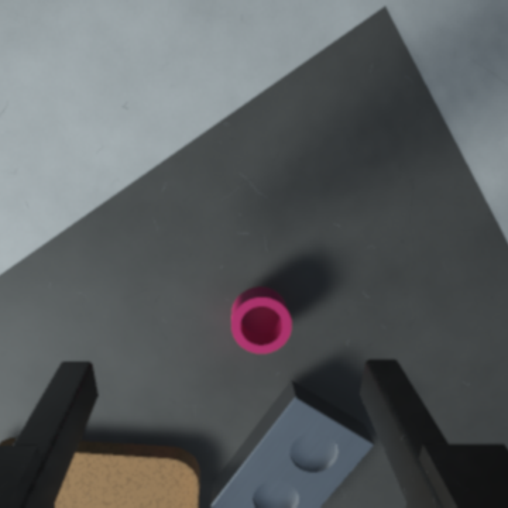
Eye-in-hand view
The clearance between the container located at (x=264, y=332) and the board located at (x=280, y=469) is 29 mm.
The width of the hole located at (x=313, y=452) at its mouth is 26 mm.
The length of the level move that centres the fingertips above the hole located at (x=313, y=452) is 82 mm.
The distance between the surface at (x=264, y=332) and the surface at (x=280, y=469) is 78 mm.
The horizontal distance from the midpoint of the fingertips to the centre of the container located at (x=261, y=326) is 17 mm.
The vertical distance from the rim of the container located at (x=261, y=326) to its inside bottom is 14 mm.
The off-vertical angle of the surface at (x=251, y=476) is 90 degrees.
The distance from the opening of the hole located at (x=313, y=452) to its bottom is 3 mm.
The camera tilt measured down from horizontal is 77 degrees.
